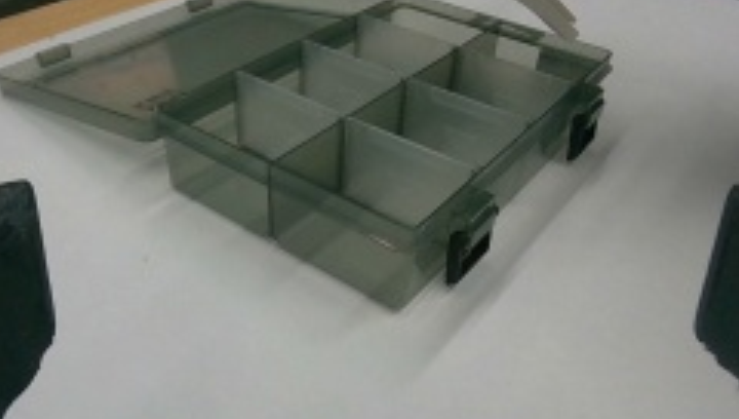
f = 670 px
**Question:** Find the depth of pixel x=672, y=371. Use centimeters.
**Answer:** 24.1 cm

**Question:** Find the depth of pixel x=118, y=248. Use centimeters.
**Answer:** 27.0 cm

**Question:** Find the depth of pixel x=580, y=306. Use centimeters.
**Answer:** 26.4 cm

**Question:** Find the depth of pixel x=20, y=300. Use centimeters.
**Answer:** 7.9 cm

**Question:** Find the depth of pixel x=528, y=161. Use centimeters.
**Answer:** 30.6 cm

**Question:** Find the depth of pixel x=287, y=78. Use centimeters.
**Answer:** 34.4 cm

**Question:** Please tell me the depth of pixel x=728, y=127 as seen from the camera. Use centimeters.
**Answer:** 39.1 cm

